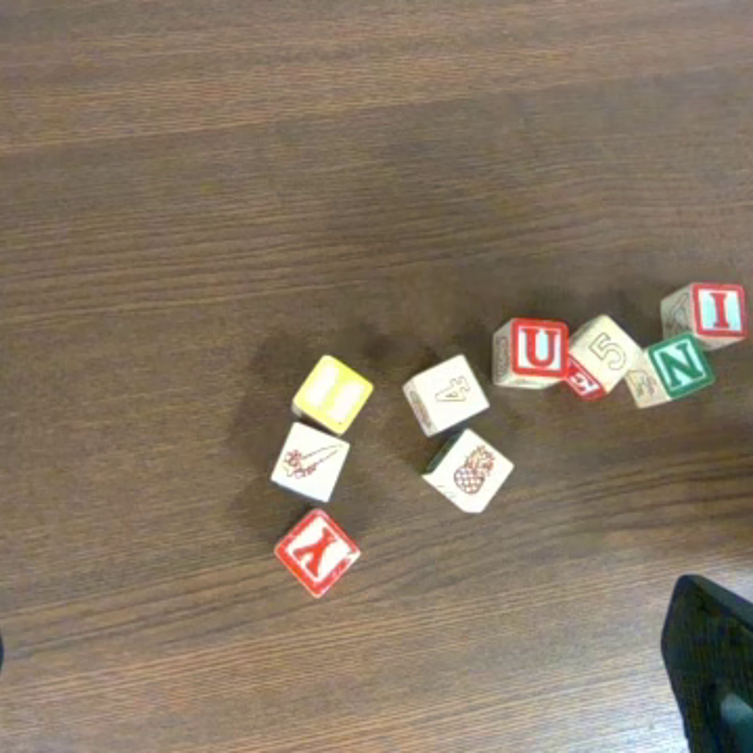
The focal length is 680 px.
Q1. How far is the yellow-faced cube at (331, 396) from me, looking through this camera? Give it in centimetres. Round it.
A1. 34

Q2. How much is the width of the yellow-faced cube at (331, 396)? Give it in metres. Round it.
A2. 0.03

